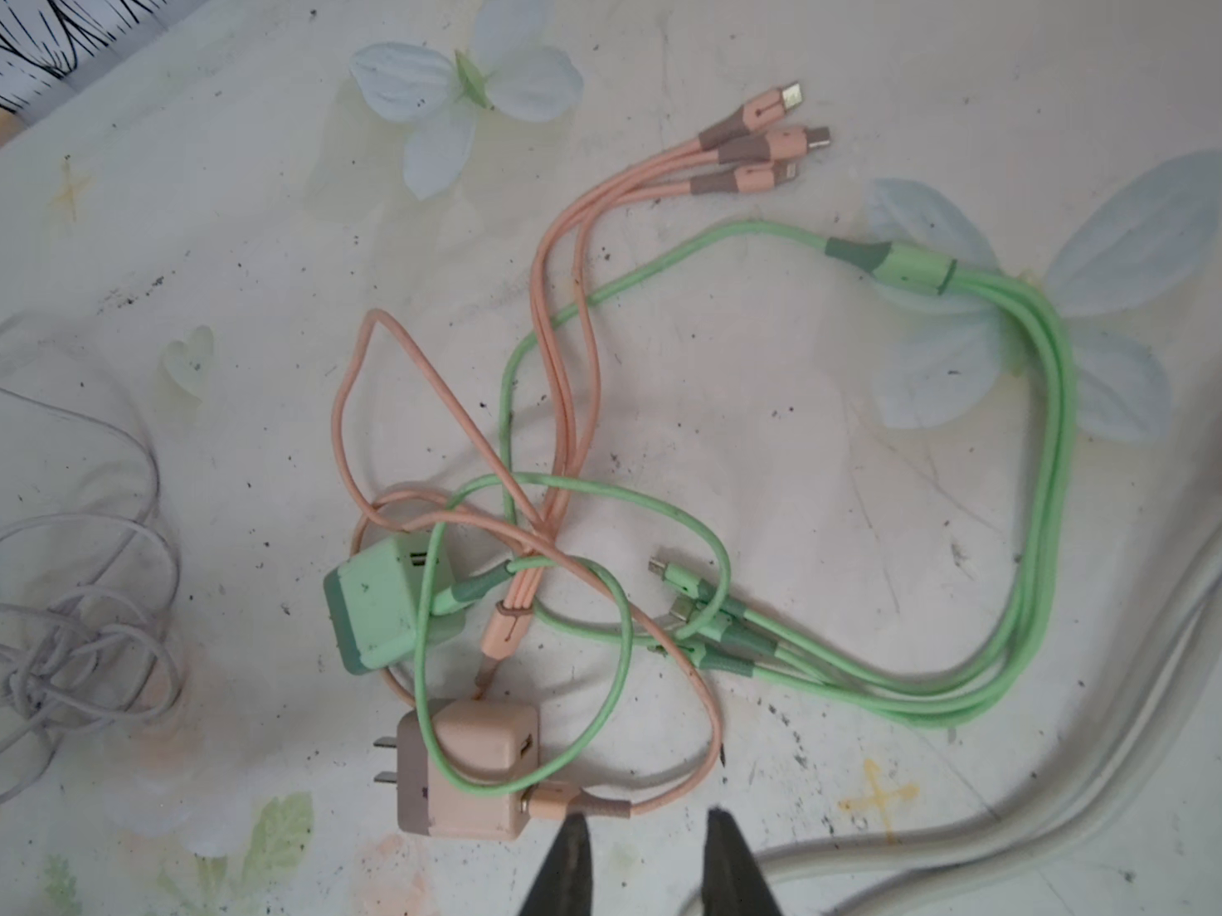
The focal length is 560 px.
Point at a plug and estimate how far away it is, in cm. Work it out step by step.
Pixel: (371, 590)
Opposite edges: (364, 549), (412, 647)
Size in the image = √((412 − 364)² + (647 − 549)²) = 109 px
Actual size ≈ 4.0 cm
Distance from the camera = focal length × actual size / size in the image = 560 × 4.0 / 109 = 20.6 cm
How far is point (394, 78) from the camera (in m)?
0.257
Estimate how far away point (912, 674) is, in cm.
18.8
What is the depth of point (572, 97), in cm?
23.3
